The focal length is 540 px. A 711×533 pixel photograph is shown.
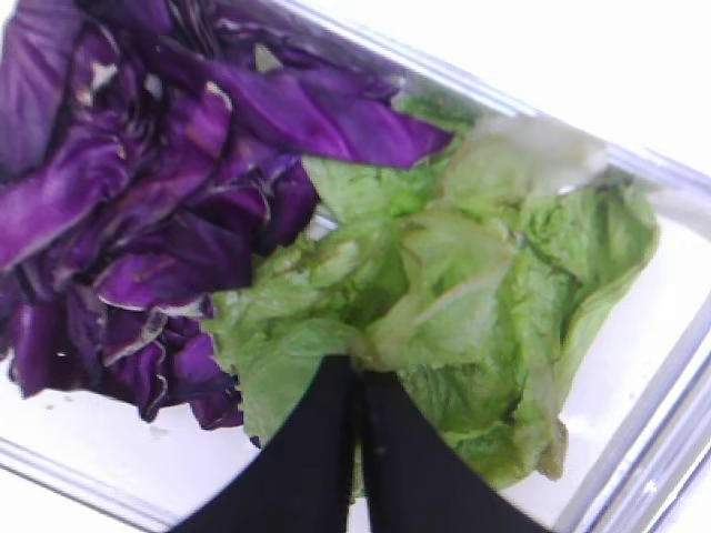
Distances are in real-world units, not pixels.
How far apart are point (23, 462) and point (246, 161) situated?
149mm

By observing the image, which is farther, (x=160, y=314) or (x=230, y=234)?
(x=160, y=314)

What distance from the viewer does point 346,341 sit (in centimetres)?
13.5

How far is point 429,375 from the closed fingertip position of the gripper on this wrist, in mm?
34

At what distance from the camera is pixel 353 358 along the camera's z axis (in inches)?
4.60

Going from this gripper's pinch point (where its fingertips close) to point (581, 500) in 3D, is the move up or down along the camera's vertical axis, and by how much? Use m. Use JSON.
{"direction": "down", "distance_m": 0.054}

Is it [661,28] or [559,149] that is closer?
[559,149]

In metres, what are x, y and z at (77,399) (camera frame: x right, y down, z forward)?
(-0.100, 0.053, 0.195)

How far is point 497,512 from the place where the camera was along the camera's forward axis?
6.5cm

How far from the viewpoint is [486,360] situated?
14.4 cm

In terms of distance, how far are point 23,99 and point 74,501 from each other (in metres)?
0.15

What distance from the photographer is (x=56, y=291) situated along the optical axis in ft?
0.50

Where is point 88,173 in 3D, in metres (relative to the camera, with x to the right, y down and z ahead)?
(-0.075, -0.021, 0.152)

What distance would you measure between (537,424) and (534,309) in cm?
3.0

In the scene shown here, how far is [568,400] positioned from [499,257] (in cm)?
8.0

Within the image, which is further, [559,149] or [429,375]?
[429,375]

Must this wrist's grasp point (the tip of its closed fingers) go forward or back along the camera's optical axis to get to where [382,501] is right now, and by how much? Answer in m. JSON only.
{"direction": "back", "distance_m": 0.049}

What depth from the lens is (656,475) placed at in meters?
0.19

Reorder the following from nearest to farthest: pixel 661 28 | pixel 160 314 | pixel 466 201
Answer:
pixel 466 201 < pixel 661 28 < pixel 160 314

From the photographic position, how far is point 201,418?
0.581 ft

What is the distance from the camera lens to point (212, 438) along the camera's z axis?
195 mm

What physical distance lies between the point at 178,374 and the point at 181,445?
4.0cm

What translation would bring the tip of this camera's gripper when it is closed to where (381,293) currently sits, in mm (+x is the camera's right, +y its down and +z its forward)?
(7, -21, 33)

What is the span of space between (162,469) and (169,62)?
5.62 inches

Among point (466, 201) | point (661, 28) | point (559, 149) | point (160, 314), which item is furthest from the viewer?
point (160, 314)

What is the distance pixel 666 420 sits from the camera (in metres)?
0.18

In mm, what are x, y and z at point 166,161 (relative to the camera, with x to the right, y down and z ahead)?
(-54, -25, 154)
